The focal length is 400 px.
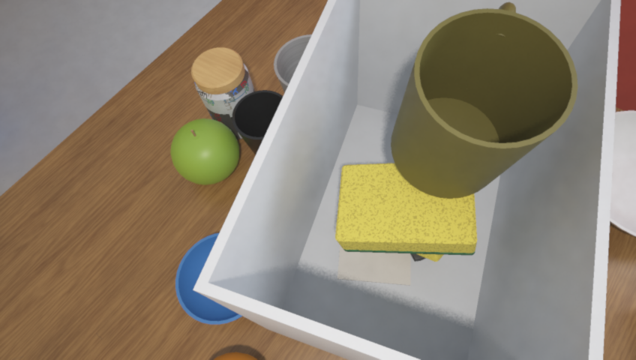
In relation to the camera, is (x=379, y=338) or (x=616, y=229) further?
(x=616, y=229)

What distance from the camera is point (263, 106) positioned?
1.535 feet

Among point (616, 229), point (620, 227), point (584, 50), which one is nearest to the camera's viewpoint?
point (584, 50)

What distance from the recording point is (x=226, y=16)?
615 millimetres

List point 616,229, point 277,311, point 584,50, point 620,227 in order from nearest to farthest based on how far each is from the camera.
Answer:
point 277,311, point 584,50, point 620,227, point 616,229

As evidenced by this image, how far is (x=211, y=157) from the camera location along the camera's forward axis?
0.434 metres

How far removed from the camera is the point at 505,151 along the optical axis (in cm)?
22.0

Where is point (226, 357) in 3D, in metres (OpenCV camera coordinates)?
(-0.082, 0.159, 0.356)

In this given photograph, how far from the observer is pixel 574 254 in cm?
22.9

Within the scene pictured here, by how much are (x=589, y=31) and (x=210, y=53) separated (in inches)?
13.93

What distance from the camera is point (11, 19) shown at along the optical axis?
6.525ft

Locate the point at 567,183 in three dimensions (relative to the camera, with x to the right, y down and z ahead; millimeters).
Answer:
(167, 2, 267)

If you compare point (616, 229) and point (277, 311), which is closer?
point (277, 311)

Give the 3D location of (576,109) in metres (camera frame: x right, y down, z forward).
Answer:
(0.187, -0.051, 0.288)

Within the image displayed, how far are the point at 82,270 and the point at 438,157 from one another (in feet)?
1.359

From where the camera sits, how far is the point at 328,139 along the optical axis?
411mm

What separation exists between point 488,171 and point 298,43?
287mm

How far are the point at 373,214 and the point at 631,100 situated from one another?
2.243ft

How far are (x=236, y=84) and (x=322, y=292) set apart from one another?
24.0 centimetres

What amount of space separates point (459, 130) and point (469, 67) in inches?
2.17

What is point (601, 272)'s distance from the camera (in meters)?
0.202

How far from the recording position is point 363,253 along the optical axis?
1.420 feet
